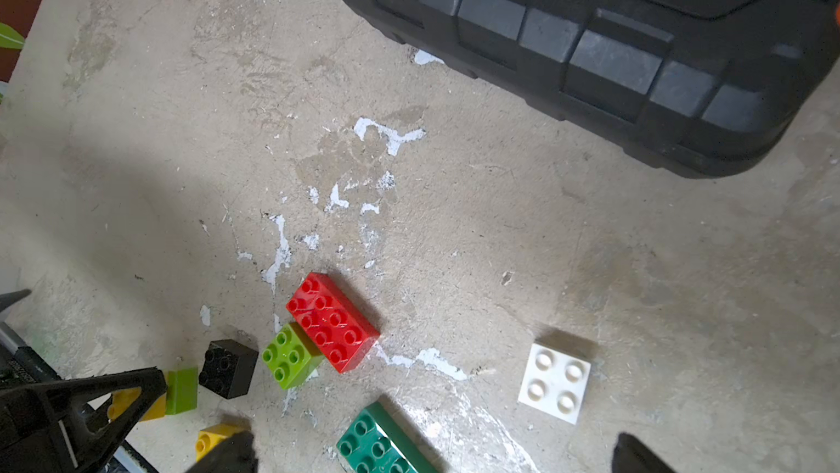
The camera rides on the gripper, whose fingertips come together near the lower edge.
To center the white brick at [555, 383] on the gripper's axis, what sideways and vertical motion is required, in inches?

2.8 inches right, then 2.6 inches down

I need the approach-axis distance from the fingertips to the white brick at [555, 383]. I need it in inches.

3.5 inches

